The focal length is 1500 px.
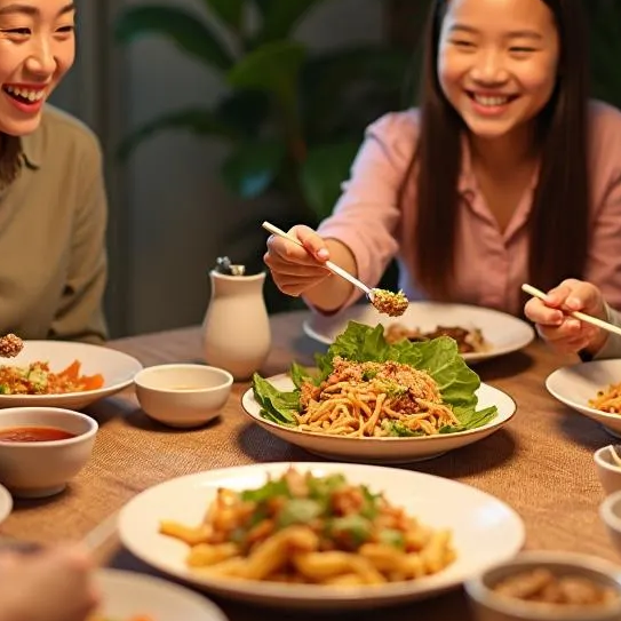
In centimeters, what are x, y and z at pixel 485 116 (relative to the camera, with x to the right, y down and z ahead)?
(34, -38, 291)

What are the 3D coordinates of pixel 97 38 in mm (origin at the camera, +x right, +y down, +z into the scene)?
(-684, -875, 4792)

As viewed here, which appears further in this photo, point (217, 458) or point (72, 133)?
point (72, 133)

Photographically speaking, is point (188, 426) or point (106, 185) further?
point (106, 185)

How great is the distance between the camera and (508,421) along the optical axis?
226cm

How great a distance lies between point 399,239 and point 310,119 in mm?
1792

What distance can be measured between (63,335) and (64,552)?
1.56 meters

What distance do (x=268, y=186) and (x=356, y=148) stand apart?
0.36 metres

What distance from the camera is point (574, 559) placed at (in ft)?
5.08

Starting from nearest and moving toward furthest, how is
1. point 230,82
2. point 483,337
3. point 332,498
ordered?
1. point 332,498
2. point 483,337
3. point 230,82

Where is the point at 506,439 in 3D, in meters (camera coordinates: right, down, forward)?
(0.29, 0.19, 2.22)

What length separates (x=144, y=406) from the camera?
222cm

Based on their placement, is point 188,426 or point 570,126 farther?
point 570,126

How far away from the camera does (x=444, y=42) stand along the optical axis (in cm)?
294

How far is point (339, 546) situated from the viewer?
1.61 m

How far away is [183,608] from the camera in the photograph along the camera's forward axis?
146 cm

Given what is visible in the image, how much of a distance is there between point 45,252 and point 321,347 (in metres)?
0.55

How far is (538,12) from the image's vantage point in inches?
114

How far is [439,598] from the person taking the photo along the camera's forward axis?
65.6 inches

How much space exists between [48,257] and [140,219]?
2.23 metres

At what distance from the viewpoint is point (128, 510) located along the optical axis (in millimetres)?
1747

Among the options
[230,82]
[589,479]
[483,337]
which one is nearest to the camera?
[589,479]

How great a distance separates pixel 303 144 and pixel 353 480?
2.93 m
